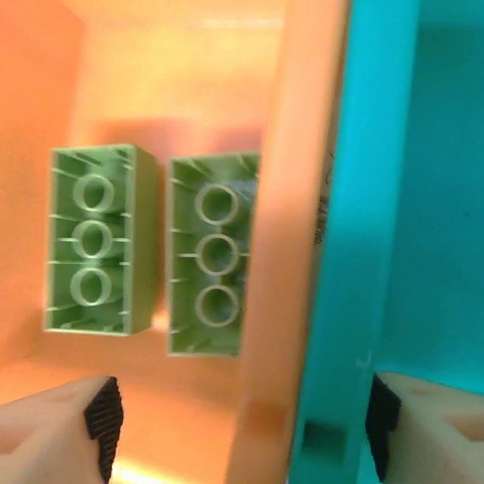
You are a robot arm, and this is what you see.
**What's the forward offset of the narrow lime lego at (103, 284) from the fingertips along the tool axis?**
4.9cm.

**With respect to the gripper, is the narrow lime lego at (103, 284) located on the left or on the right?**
Left.

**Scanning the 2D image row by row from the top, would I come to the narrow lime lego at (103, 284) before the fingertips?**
Yes.

